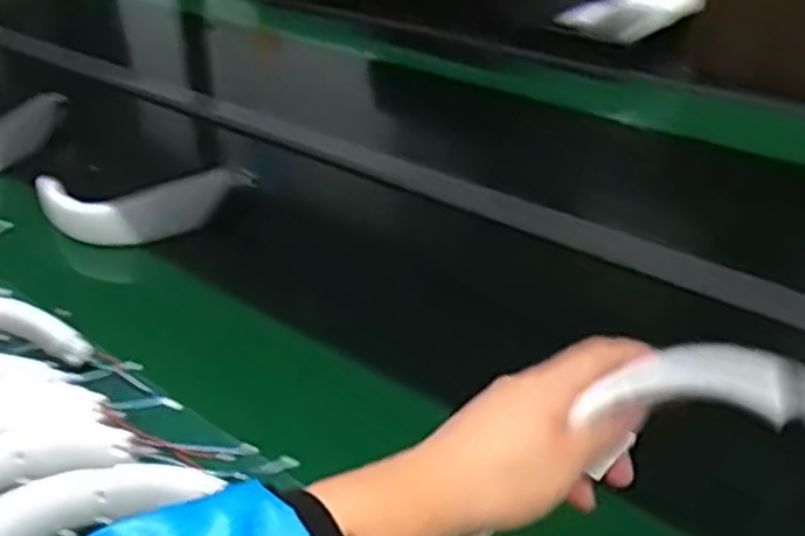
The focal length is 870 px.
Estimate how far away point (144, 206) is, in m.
0.89
